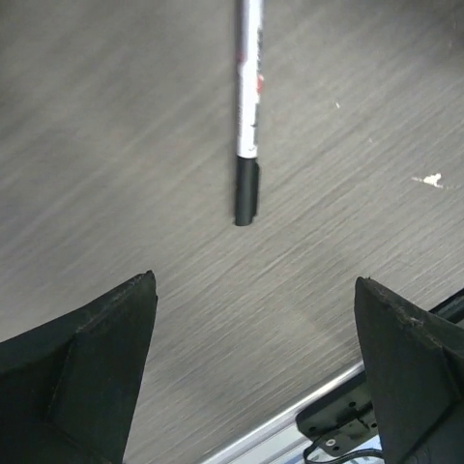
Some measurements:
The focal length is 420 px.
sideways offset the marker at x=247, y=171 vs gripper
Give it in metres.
left 0.005
